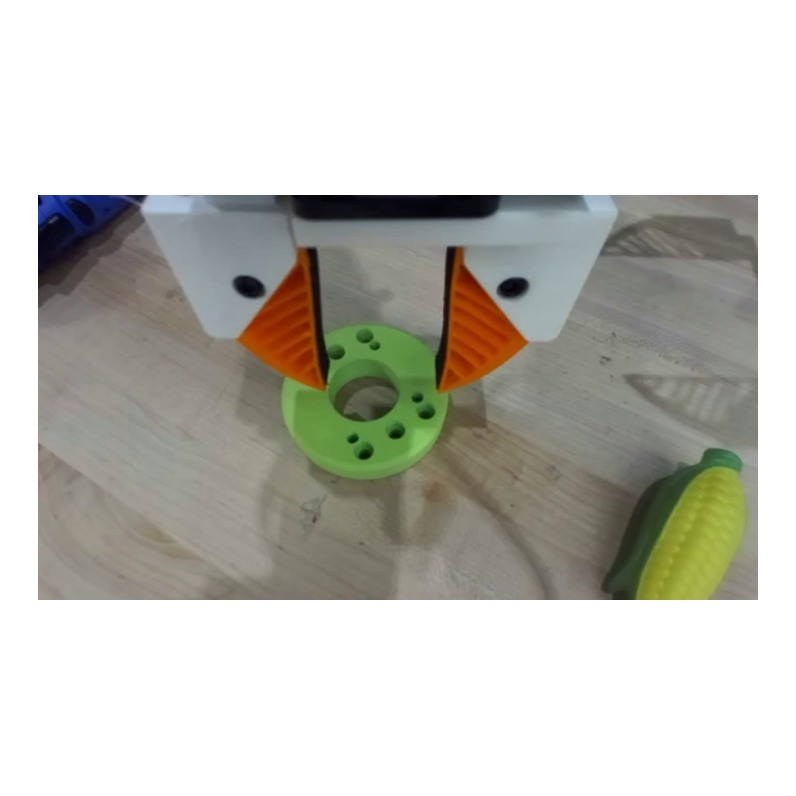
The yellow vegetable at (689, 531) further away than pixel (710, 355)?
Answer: no
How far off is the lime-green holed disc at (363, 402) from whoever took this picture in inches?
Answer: about 9.3 in
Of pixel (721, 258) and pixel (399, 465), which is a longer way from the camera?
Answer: pixel (721, 258)
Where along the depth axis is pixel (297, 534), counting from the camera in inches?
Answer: about 8.1 in
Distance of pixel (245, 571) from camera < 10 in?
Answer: yes
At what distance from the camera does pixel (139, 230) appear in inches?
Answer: about 12.1 in
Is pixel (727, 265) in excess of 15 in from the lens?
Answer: no
